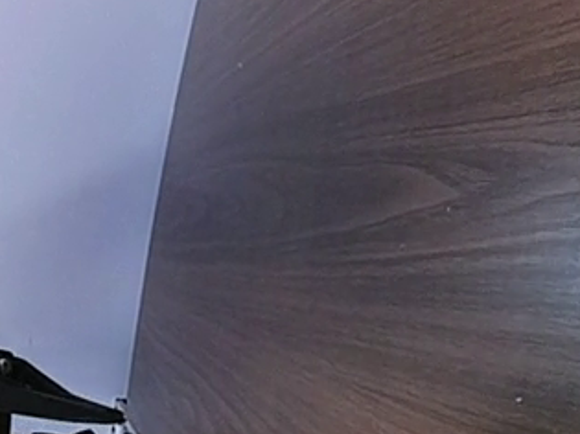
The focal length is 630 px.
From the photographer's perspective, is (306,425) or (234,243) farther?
(234,243)

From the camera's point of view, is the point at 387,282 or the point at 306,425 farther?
the point at 306,425

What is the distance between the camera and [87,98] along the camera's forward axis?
2.740 feet

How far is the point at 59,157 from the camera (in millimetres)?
820

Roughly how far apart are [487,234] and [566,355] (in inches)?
2.44

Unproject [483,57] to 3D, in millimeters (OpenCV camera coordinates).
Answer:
(81, -67, 249)

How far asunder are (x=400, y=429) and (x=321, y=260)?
12.3 centimetres

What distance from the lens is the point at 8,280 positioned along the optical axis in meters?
0.790

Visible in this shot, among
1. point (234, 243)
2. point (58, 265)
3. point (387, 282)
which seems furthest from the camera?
point (58, 265)

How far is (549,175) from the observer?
8.09 inches

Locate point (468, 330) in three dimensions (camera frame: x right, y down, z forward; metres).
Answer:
(0.068, 0.043, 0.230)

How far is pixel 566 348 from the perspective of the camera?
18.4cm

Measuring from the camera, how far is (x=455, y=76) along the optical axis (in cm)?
26.5

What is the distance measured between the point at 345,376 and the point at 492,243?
115mm

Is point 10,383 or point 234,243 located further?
point 234,243

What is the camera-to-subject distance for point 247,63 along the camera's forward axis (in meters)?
0.559

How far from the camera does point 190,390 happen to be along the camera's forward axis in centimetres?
53.8

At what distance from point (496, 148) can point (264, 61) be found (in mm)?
320

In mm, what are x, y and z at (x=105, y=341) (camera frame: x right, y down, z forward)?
(-258, 174, 839)

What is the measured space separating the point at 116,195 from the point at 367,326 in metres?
0.624

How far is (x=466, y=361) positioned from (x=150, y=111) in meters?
0.724

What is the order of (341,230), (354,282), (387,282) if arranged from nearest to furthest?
(387,282) < (354,282) < (341,230)

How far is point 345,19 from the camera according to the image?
383mm
